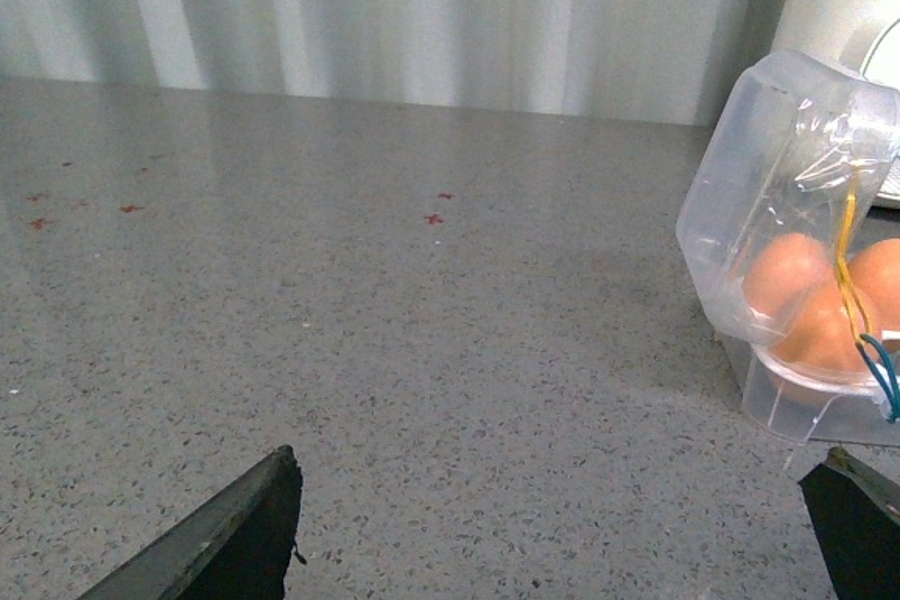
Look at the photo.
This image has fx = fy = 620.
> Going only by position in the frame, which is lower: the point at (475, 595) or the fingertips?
The point at (475, 595)
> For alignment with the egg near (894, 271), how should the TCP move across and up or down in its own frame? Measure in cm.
Right 16.7 centimeters and down 4.1 centimeters
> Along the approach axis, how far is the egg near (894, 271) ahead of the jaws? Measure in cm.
Approx. 17.4 centimeters
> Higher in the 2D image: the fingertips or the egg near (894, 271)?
The egg near (894, 271)
